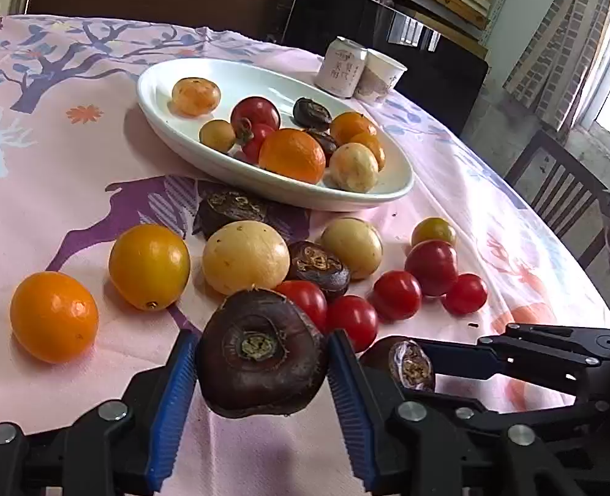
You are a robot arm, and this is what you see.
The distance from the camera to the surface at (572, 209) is 84cm.
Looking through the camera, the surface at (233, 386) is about 10cm away.
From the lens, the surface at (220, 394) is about 10cm away.
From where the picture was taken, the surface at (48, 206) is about 18cm away.
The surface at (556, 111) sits 120cm from the camera.
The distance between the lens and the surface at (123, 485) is 6cm.
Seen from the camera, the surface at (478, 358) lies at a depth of 18cm.
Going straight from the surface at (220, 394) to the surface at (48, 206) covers 16cm.
